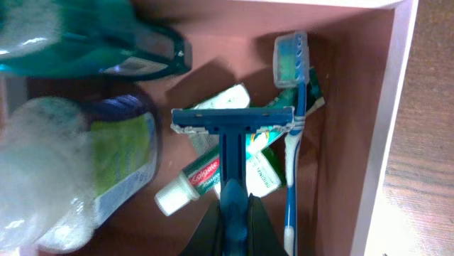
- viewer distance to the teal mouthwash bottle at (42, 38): 7 cm.
